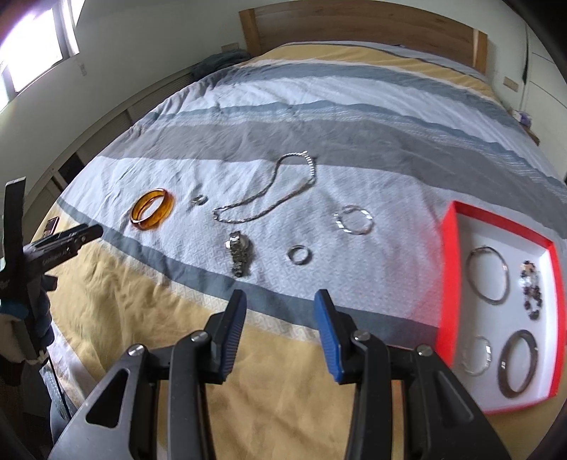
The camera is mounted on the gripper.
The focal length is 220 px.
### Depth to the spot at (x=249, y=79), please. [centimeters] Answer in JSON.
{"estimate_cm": 73.8}

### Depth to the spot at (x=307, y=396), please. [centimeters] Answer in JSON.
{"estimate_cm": 12.7}

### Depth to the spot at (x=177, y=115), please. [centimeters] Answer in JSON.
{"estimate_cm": 55.3}

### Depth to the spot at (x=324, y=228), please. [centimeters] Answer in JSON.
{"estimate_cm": 21.6}

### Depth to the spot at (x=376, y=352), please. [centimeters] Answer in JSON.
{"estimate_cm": 6.6}

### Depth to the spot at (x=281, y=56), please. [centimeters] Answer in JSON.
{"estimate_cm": 91.2}

